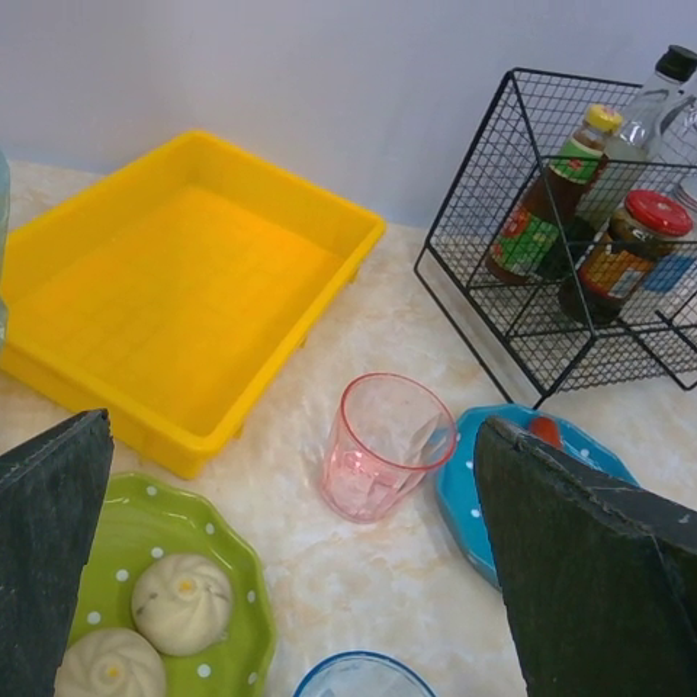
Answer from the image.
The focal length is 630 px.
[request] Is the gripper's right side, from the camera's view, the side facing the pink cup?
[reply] yes
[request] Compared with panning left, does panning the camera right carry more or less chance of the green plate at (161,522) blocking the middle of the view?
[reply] less
